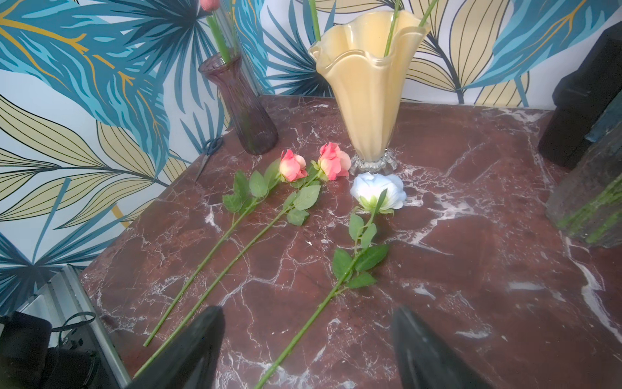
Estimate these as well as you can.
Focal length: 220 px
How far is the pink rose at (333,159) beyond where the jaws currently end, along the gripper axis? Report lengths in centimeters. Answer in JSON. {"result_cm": 34.7}
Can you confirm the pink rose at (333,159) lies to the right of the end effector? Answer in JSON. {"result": true}
